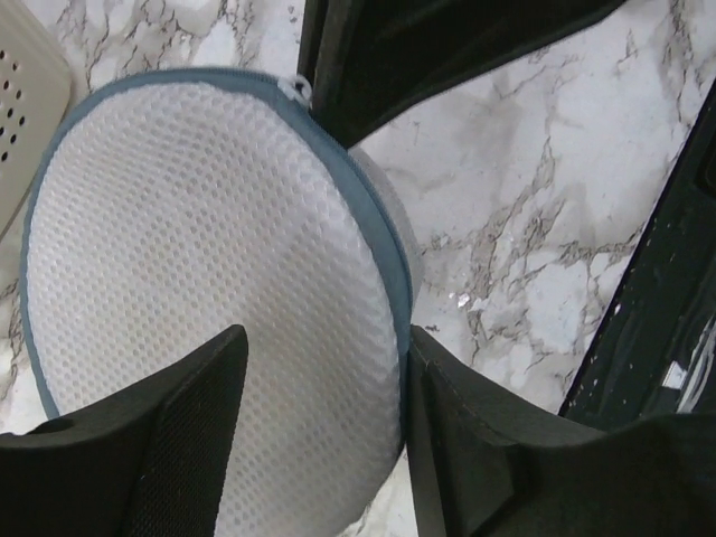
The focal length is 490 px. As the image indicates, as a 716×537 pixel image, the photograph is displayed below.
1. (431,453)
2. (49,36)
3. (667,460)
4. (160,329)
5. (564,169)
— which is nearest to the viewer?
(667,460)

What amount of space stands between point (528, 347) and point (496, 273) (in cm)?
4.9

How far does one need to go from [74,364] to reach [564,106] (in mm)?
310

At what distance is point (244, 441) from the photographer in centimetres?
14.0

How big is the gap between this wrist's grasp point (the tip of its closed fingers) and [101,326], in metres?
0.074

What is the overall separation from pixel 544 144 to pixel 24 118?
301 millimetres

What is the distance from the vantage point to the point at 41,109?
0.259 m

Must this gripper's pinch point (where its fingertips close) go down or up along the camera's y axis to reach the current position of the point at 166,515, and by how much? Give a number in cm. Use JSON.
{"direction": "down", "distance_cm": 2.2}

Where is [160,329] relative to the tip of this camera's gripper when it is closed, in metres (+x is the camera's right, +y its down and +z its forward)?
(-0.051, -0.001, 0.001)

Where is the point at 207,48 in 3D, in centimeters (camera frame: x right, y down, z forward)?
(-9.4, -13.7, 30.0)

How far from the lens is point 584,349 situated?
30.2 centimetres

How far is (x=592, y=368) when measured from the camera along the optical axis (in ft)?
0.989

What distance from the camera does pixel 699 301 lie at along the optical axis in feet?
1.020

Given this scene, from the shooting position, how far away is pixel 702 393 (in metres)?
0.303

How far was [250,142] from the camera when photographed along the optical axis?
0.129m

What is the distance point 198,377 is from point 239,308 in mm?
40

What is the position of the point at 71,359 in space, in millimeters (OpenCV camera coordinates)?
(-98, 31, 161)

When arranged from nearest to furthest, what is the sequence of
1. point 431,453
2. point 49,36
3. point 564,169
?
point 431,453 < point 49,36 < point 564,169

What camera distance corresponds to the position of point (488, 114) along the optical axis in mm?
312

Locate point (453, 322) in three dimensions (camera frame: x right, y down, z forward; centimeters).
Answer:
(5.8, 3.3, 29.6)

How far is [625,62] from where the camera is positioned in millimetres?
324

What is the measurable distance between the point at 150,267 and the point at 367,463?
88mm

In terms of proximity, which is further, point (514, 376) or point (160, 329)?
point (514, 376)

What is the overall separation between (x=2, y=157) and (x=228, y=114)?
189mm

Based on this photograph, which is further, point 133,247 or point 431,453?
point 133,247

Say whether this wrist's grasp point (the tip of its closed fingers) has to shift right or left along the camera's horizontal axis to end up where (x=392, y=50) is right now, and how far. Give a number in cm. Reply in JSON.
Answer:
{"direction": "right", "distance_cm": 1.9}

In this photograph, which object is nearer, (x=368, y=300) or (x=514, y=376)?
(x=368, y=300)
